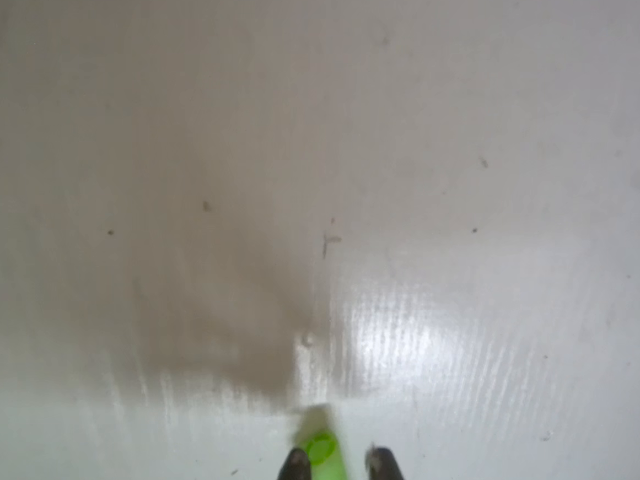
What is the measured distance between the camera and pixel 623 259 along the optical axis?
101 millimetres

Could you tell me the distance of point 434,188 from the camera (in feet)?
0.287

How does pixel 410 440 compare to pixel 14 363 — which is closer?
pixel 14 363

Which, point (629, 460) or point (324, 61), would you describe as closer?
point (324, 61)

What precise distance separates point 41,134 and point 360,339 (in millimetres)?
82

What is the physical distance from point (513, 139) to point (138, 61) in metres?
0.081

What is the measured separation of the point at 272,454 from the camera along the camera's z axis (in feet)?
0.362

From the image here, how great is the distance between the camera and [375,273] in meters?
0.094

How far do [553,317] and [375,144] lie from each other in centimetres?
7.4

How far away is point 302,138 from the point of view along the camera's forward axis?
0.080 meters

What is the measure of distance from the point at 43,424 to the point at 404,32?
0.400 feet

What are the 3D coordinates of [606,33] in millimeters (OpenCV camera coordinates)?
(64, -43, 80)

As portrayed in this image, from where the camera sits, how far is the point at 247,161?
0.081 metres

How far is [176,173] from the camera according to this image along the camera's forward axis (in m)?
0.080

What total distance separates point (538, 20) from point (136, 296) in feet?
0.346

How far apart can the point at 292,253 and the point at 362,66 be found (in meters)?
0.041

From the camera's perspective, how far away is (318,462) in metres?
0.108

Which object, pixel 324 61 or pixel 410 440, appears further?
pixel 410 440

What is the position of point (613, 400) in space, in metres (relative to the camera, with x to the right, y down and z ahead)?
(0.103, 0.053, 0.120)

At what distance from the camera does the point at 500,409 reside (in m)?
0.115

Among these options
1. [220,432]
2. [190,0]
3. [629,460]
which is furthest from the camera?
[629,460]

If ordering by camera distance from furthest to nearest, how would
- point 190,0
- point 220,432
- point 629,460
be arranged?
point 629,460 > point 220,432 > point 190,0

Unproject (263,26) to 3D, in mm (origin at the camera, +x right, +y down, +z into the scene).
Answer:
(-10, -38, 73)
